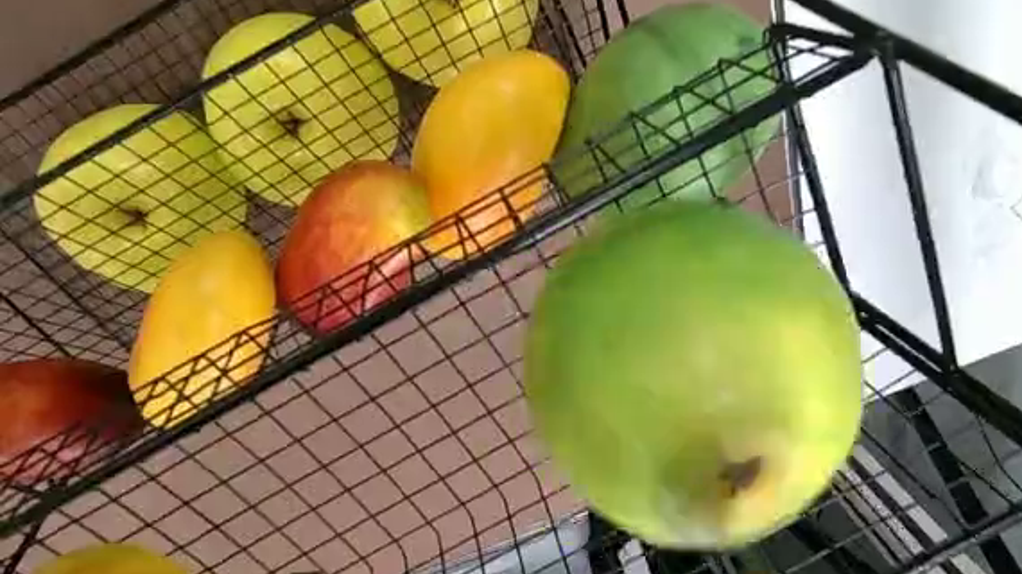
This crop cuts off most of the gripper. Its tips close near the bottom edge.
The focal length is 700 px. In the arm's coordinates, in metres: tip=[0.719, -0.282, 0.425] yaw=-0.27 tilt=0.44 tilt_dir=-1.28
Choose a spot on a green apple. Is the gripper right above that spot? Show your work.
Green apple: at (153, 192)
Spot straight below the gripper: (429, 157)
Offset right in the picture ≈ -0.158 m
Offset up in the picture ≈ 0.011 m (as if seen from straight overhead; perspective puts the point's pixel below the landing spot)
Picture right, in the arm's axes = (cos(yaw), sin(yaw)) = (cos(-0.27), sin(-0.27)) = (0.964, -0.267)
Picture up, in the arm's axes = (-sin(yaw), cos(yaw)) = (0.267, 0.964)
Move = offset right * picture right + offset up * picture up = -0.158 * (0.964, -0.267) + 0.011 * (0.267, 0.964) = (-0.149, 0.053) m
Target = tip + move = (0.719, -0.282) + (-0.149, 0.053) = (0.570, -0.229) m
Length of the move = sqrt((-0.149)^2 + 0.053^2) = 0.158 m
Lined up (within 0.02 m)? 0.158 >= 0.02, so no
